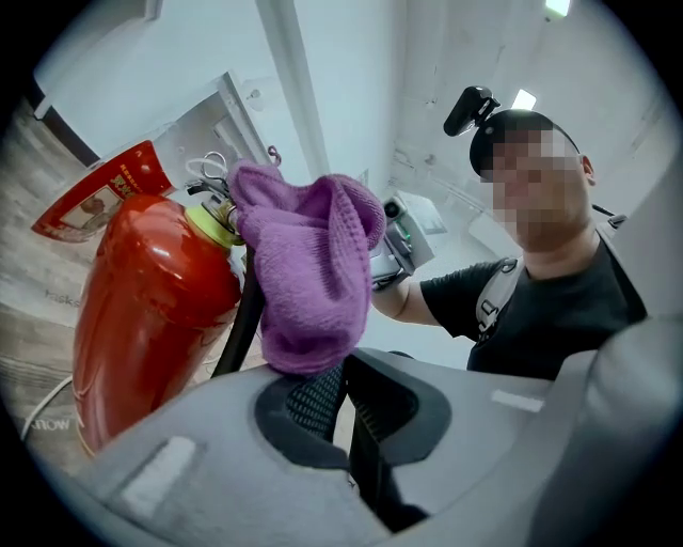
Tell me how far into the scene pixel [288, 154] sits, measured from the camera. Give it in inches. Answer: 47.0 in
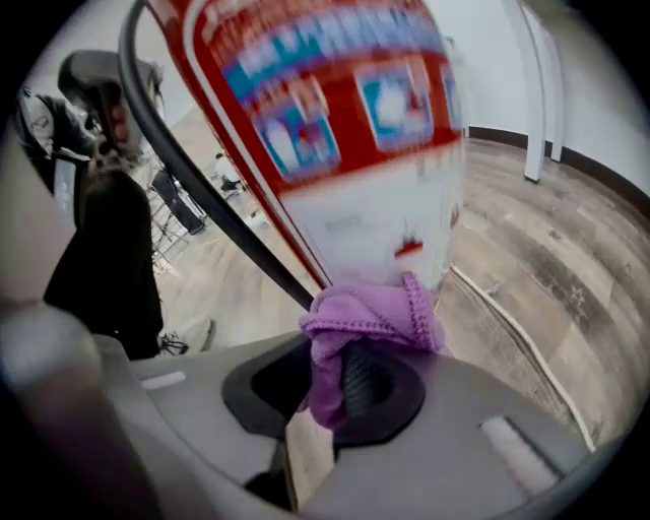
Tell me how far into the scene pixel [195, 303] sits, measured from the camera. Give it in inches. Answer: 18.0 in
